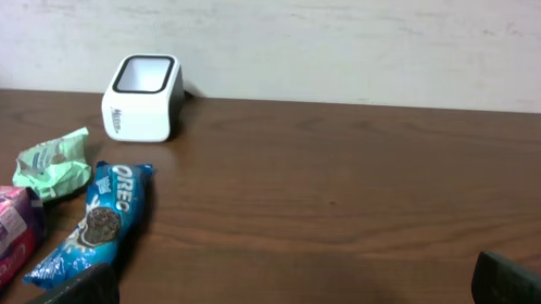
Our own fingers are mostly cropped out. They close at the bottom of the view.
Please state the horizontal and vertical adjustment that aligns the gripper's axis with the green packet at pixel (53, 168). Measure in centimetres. left 23.9 cm, down 8.3 cm
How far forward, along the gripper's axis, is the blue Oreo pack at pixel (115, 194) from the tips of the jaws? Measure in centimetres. 19.7 cm
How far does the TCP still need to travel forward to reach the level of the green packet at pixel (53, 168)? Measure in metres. 0.246 m
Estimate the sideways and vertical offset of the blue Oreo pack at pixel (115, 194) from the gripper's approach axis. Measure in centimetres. left 15.4 cm, down 8.5 cm
